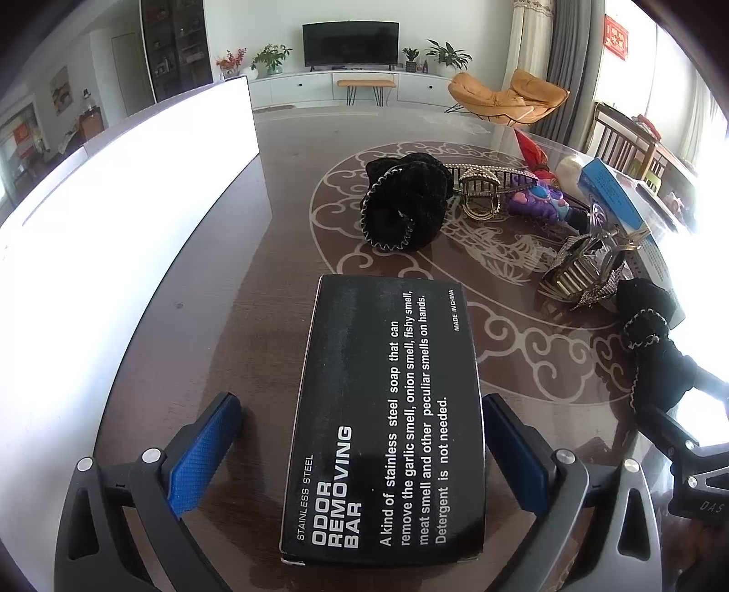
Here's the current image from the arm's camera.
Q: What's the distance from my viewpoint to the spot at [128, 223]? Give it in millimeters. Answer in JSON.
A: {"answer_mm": 117}
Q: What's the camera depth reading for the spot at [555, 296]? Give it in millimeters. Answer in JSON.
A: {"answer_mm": 151}
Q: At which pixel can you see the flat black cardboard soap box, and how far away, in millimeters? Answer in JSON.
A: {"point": [382, 423], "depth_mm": 79}
